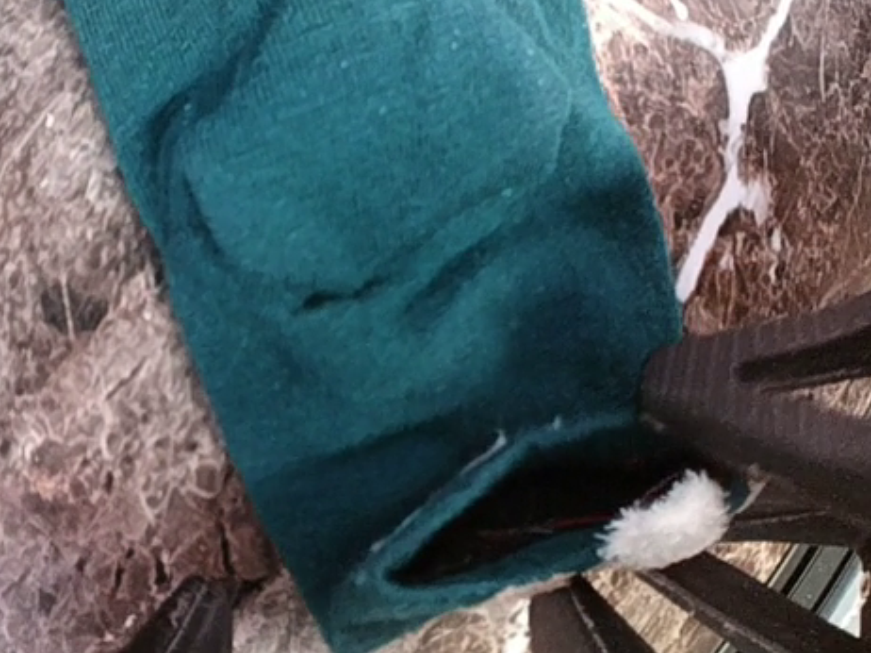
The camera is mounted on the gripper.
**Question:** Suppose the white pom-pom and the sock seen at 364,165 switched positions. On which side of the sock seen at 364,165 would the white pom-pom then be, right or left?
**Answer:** left

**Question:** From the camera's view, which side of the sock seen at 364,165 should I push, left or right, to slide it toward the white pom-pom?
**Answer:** left

